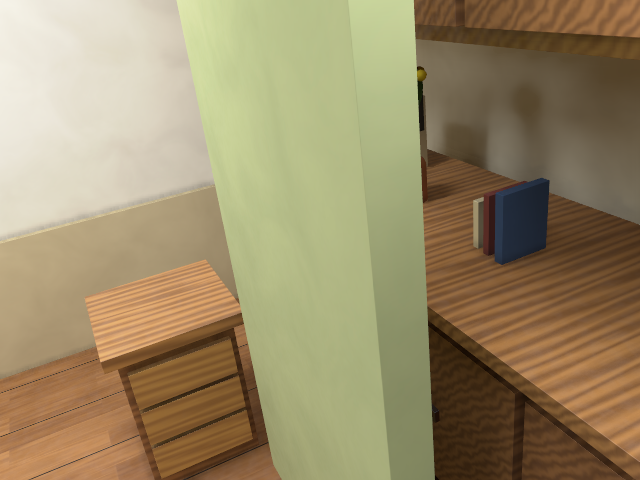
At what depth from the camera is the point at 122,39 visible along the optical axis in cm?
326.3

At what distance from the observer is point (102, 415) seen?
3.156m

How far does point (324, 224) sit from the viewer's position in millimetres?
1226

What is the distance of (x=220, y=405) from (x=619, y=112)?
220.3 cm

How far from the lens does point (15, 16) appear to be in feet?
9.854

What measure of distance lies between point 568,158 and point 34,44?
2838 millimetres

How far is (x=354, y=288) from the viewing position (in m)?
1.180

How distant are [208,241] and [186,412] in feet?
5.035

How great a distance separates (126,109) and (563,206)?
2.443 meters

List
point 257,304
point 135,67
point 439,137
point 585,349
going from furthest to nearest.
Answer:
point 439,137 → point 135,67 → point 257,304 → point 585,349

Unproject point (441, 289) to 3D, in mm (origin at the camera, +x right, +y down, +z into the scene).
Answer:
(432, 176, 2062)

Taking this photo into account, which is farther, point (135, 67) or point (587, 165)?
point (135, 67)

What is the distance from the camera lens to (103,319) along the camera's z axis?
2.542 m

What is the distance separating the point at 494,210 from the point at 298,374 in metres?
0.970

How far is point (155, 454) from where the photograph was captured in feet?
8.330

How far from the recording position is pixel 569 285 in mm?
1988

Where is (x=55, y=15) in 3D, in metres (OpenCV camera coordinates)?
(-1.405, -1.192, 3.080)

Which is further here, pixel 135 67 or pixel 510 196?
pixel 135 67

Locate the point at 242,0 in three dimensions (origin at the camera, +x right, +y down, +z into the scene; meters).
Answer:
(-0.171, -0.527, 1.277)

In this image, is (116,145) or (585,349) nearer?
(585,349)

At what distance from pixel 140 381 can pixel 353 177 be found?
1711 mm

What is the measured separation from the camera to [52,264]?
3469mm

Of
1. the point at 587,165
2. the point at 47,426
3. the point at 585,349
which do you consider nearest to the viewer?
the point at 585,349
